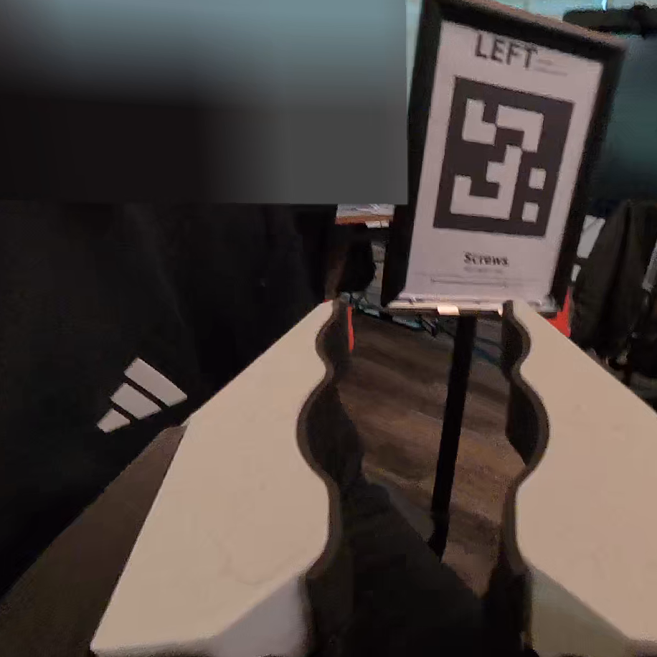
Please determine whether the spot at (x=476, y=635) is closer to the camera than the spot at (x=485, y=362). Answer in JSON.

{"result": true}

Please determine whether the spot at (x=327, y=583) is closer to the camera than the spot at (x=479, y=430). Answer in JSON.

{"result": true}

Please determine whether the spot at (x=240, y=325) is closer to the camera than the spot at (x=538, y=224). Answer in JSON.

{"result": true}

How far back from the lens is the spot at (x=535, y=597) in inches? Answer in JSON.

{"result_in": 2.6}

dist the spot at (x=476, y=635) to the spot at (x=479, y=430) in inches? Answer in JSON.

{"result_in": 82.6}

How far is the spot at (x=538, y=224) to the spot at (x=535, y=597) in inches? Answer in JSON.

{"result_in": 25.7}

